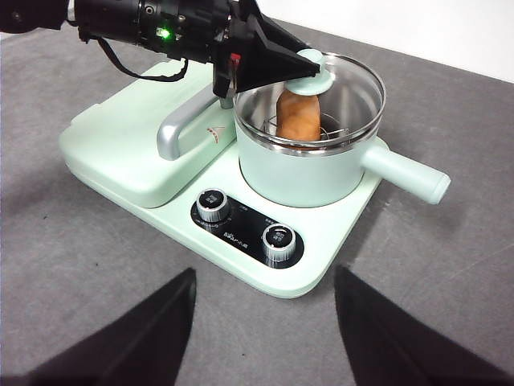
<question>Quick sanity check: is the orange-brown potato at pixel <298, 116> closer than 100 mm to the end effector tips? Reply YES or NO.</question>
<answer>NO</answer>
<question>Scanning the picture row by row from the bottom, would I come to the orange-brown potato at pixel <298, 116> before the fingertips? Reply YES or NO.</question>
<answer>NO</answer>
